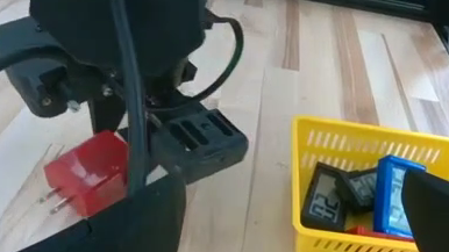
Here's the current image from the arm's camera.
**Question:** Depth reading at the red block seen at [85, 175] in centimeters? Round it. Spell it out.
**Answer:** twenty-five centimetres

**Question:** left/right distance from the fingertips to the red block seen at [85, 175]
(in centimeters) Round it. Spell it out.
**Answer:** left by thirteen centimetres

